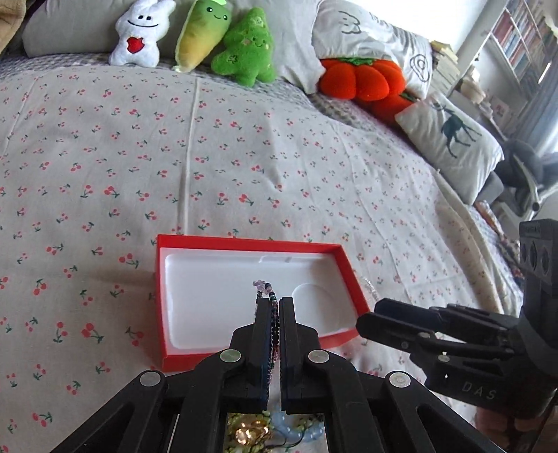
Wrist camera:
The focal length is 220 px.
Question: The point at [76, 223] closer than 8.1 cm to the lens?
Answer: no

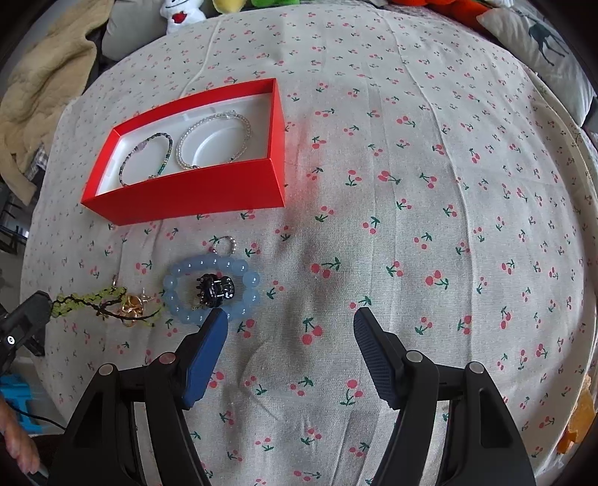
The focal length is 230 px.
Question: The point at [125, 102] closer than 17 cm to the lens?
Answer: no

